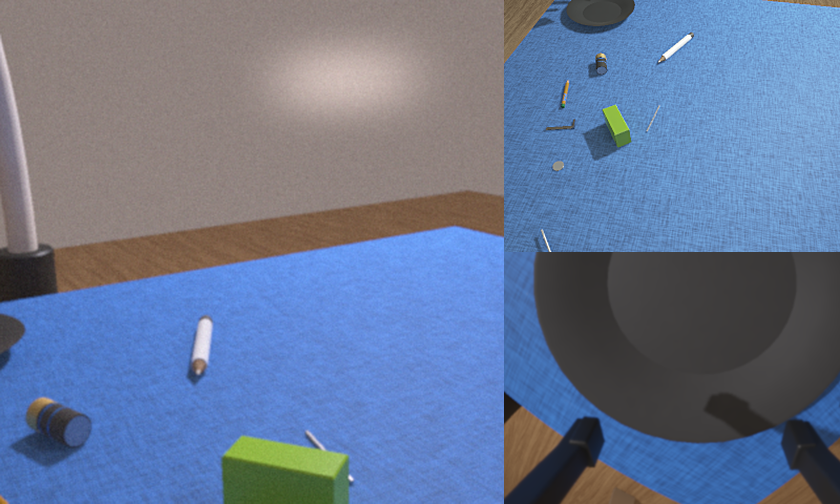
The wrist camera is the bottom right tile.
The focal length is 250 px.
In camera coordinates, the plate at (700, 309) has a depth of 0.143 meters.
Seen from the camera, the spot at (752, 457) lies at a depth of 0.192 meters.
The camera is separated from the spot at (782, 298) by 0.134 meters.
Along the camera's viewing axis, the spot at (775, 377) is 0.149 meters out.
